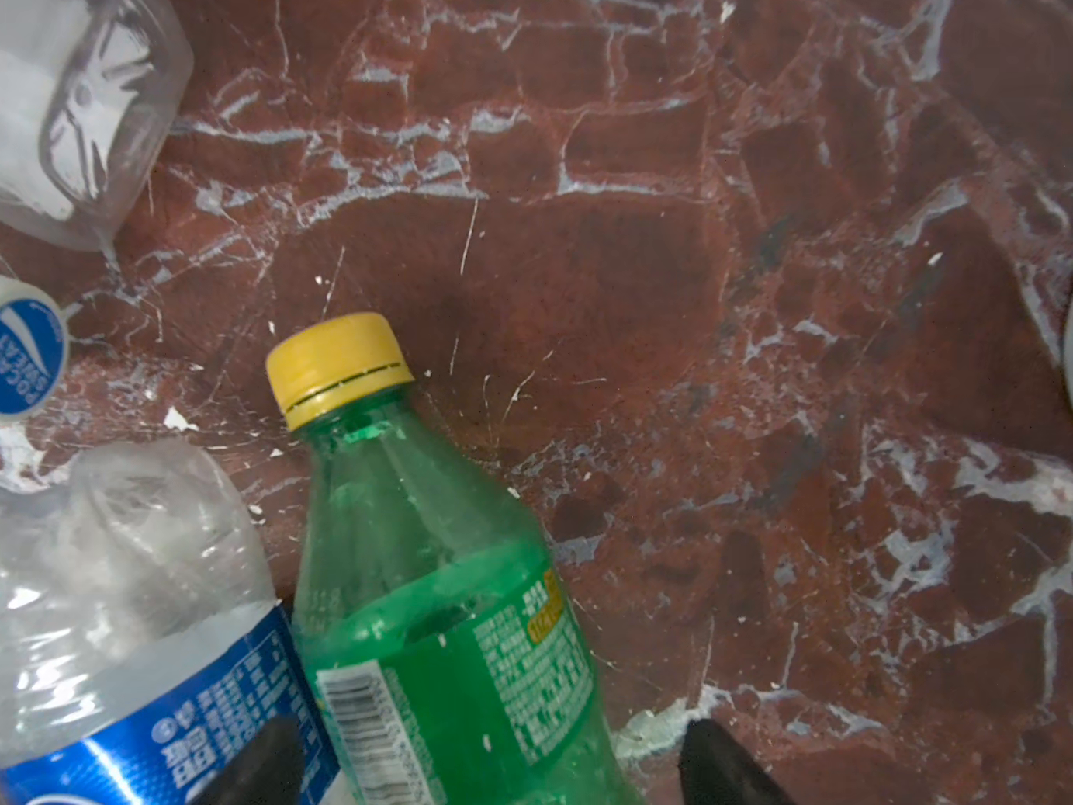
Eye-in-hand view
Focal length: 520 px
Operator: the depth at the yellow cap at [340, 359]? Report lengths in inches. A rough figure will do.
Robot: 4 in
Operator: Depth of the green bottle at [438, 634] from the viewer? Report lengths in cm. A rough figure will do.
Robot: 10 cm
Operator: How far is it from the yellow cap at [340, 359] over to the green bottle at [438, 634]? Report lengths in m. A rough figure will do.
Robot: 0.06 m
